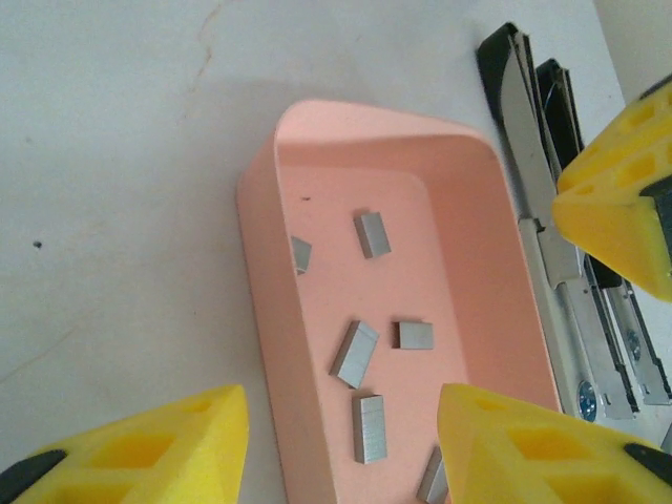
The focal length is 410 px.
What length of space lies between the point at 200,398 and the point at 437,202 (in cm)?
17.5

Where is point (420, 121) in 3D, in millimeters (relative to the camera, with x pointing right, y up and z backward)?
(35, 54, -172)

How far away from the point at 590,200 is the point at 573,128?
241 millimetres

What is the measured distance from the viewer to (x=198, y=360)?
0.459ft

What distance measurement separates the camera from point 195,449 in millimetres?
65

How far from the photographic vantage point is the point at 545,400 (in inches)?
7.64

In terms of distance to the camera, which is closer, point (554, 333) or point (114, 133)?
point (114, 133)

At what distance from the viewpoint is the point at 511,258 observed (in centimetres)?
20.1

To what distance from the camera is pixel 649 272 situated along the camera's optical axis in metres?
0.106

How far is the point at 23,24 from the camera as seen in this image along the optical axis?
0.127 metres

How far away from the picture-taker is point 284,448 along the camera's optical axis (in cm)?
14.4

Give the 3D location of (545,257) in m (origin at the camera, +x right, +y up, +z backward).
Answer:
(0.144, -0.004, -0.283)

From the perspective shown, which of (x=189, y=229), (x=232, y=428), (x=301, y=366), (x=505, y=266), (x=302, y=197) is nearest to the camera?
(x=232, y=428)

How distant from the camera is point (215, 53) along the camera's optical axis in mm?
167

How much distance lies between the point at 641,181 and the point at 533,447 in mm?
78

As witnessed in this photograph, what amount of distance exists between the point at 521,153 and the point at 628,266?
7.61 inches

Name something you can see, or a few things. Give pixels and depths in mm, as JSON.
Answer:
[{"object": "stapler", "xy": [530, 168], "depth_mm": 282}]

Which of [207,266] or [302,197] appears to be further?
[302,197]
